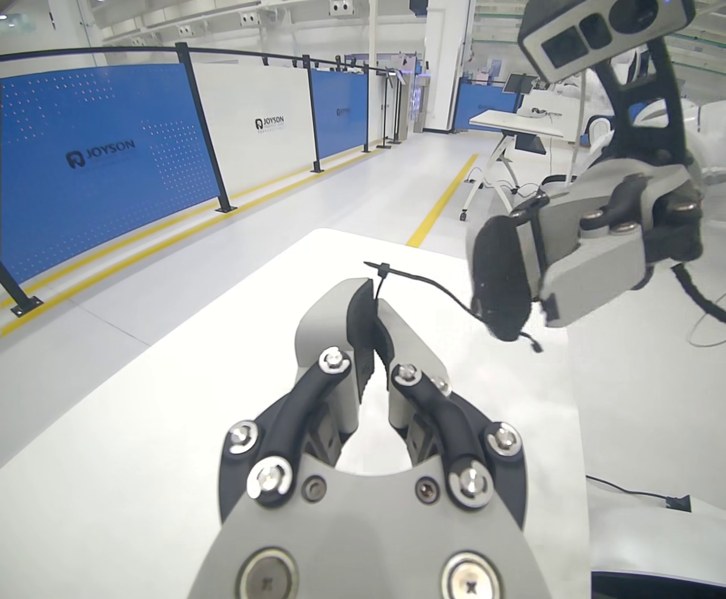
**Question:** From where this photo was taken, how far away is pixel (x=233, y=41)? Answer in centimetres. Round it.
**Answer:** About 428 cm

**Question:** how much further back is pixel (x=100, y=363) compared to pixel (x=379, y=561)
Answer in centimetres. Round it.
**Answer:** About 113 cm

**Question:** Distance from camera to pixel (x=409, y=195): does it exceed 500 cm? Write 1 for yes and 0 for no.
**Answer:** 0

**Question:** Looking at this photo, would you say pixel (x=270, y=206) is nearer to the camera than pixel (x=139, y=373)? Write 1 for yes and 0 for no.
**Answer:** 0

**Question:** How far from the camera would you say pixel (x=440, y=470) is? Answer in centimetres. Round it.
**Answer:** About 6 cm

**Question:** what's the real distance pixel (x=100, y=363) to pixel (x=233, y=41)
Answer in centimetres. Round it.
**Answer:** About 570 cm

